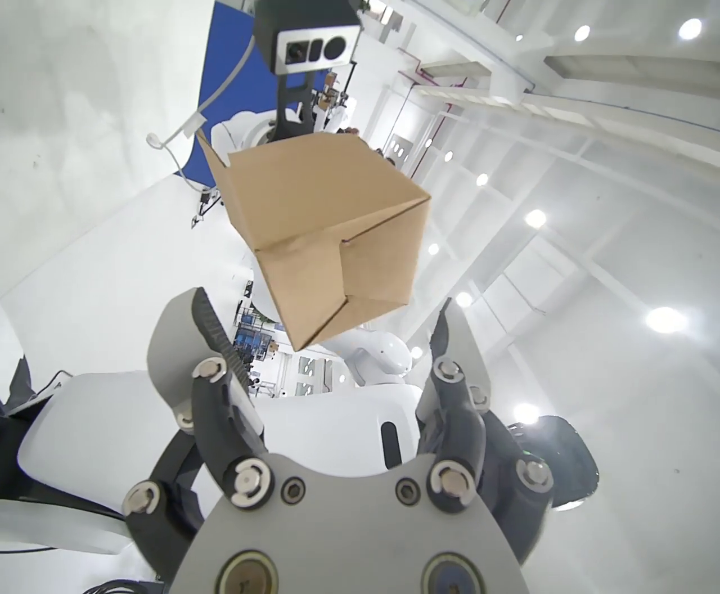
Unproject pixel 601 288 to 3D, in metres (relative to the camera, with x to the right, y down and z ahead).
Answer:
(3.038, -0.188, 3.106)

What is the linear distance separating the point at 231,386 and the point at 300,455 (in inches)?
13.45

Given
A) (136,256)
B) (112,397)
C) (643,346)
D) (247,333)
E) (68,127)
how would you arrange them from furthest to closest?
1. (247,333)
2. (643,346)
3. (136,256)
4. (112,397)
5. (68,127)

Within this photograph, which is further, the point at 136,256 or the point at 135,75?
the point at 136,256

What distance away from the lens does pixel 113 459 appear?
303 mm

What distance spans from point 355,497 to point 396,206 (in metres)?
0.108

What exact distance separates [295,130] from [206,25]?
359 mm

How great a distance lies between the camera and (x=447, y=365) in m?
0.089

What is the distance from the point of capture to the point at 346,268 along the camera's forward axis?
5.31 inches

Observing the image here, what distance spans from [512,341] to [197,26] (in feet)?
15.645

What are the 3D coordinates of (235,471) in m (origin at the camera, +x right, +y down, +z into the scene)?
(-0.028, 0.040, 0.063)

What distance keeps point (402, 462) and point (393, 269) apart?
329 millimetres

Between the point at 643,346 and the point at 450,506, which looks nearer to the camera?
the point at 450,506

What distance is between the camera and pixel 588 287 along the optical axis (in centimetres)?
324.5

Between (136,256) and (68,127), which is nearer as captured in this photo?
(68,127)

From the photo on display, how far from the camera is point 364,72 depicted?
6250mm

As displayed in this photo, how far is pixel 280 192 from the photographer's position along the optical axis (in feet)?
0.435

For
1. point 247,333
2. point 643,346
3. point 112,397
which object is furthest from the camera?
point 247,333

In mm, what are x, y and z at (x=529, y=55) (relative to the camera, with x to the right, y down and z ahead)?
(2971, -4127, 4096)

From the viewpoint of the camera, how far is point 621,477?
2510 millimetres

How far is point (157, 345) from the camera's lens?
0.082m

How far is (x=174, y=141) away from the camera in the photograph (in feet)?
1.427

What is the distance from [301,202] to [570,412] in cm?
424.6
